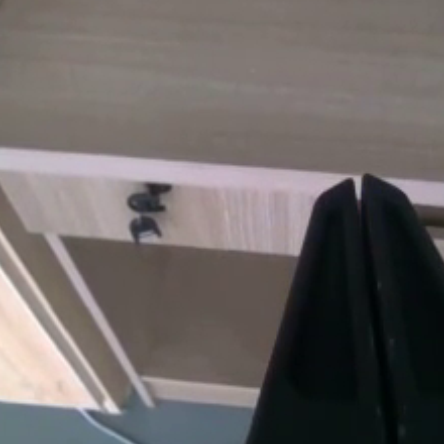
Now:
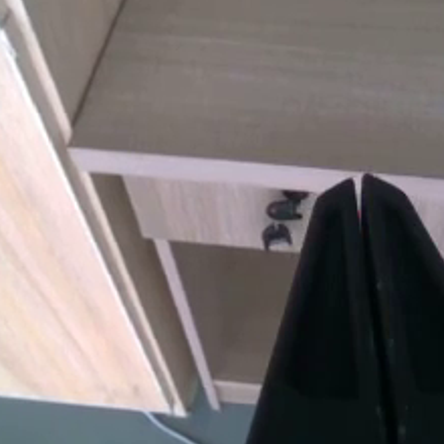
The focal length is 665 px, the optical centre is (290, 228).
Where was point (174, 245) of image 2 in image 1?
[65, 239]
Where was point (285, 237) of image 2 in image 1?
[153, 229]
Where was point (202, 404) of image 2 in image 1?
[137, 401]
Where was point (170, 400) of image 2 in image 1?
[98, 397]
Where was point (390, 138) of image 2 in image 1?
[243, 130]
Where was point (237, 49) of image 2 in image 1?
[105, 45]
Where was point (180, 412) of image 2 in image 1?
[113, 409]
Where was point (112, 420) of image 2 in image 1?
[47, 418]
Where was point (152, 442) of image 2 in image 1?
[86, 440]
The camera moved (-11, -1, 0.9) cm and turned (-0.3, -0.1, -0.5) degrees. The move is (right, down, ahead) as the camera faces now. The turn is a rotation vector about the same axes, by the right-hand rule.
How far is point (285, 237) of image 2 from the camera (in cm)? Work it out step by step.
Match in image 1: (153, 229)
Lens distortion: small
Corrected for the turn = (153, 229) rotated by (0.3, 0.1, 0.5) degrees = (154, 224)
Disparity in x = 154 - 285 = -131 px
Pixels from centre = 154 - 290 = -136 px
Depth = (focal length * move right - pixels from centre * move ahead) / disparity = (665 * (-11) - (-136) * 0.9) / (-131) = (-7315 - (-122.4)) / (-131) = -7192.6 / (-131) = 54.9 cm
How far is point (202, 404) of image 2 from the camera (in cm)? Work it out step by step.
Match in image 1: (137, 401)
Lens distortion: small
Corrected for the turn = (137, 401) rotated by (0.3, 0.1, 0.5) degrees = (137, 396)
Disparity in x = 137 - 202 = -65 px
Pixels from centre = 137 - 290 = -153 px
Depth = (focal length * move right - pixels from centre * move ahead) / disparity = (665 * (-11) - (-153) * 0.9) / (-65) = (-7315 - (-137.7)) / (-65) = -7177.3 / (-65) = 110.4 cm
